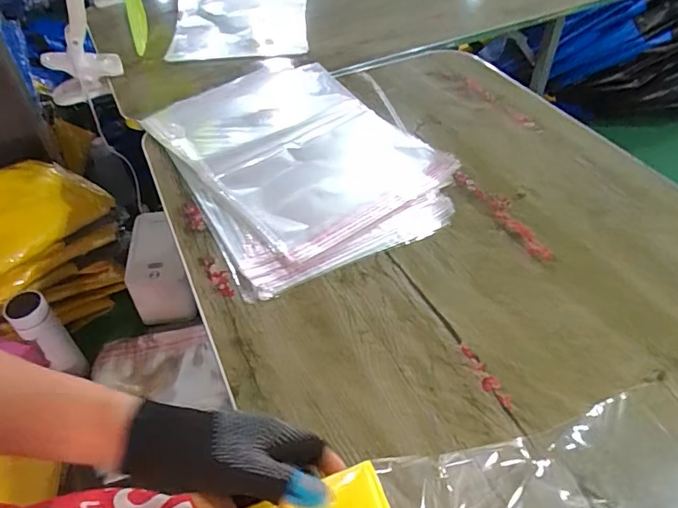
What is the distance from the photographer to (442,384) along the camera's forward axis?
1.494 ft

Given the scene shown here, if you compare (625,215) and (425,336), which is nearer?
(425,336)

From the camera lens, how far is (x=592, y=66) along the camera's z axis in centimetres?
150.6

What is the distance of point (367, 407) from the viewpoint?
439mm

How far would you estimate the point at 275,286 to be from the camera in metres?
0.53

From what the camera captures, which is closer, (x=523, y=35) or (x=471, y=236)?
(x=471, y=236)

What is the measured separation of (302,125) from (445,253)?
315 mm

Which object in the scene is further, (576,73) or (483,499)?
(576,73)

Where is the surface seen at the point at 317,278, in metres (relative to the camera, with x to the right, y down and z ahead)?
(-0.024, 0.026, 0.536)

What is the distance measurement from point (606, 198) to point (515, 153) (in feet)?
0.43

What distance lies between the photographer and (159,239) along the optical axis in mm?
970

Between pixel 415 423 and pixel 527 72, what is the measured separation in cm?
140.8

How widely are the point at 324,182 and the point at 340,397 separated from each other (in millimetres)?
298

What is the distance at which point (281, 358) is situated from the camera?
0.47 meters

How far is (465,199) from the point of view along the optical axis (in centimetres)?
63.5

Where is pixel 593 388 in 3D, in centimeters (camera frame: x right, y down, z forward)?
(22.4, 11.9, 45.6)

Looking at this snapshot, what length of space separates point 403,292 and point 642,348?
22.5cm

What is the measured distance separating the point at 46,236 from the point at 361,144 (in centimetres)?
57.2

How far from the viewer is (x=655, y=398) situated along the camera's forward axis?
44.9 centimetres

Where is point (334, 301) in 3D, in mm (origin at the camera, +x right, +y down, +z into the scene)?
(-5, 49, 516)

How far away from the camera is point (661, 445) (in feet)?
1.37

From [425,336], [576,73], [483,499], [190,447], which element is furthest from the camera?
[576,73]

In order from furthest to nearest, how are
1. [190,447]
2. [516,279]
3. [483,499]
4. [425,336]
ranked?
[516,279]
[425,336]
[483,499]
[190,447]
